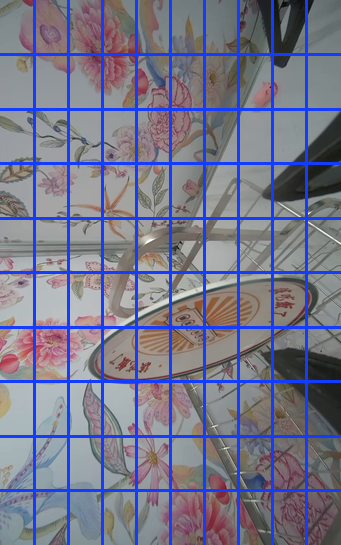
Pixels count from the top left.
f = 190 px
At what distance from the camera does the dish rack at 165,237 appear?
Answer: Maybe 21.0 cm.
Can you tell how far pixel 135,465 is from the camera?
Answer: It's roughly 32.7 cm from the lens.
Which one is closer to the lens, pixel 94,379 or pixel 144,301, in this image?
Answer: Pixel 94,379 is nearer.
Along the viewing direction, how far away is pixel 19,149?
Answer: Somewhere near 44.4 cm.
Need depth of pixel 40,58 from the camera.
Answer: 37.1 cm, roughly.
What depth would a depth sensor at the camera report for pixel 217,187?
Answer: That's 61.3 cm.
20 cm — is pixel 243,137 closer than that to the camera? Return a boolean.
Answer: False
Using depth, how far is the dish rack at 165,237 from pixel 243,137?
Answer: About 50.3 cm.
